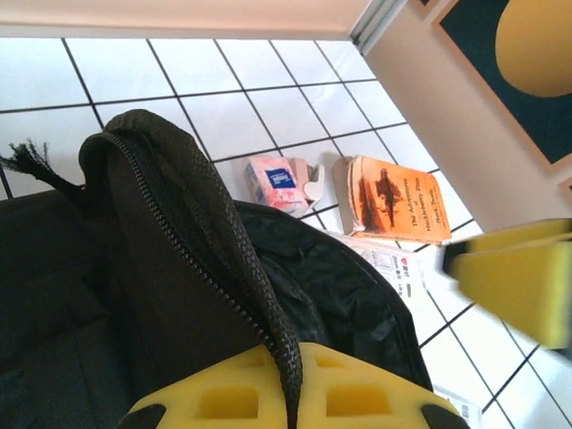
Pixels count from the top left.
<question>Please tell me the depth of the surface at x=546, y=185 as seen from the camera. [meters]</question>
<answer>0.619 meters</answer>
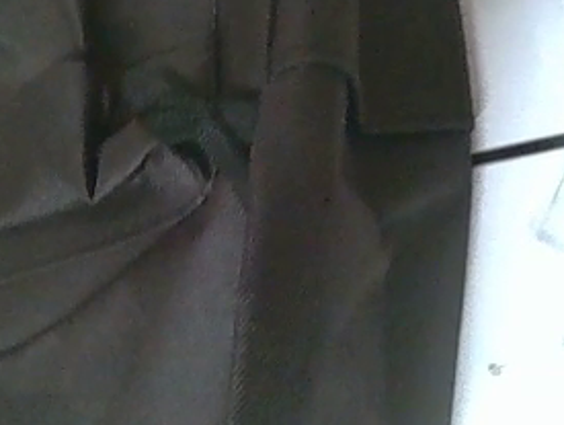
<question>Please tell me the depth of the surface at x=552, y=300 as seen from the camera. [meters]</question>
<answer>0.218 meters</answer>
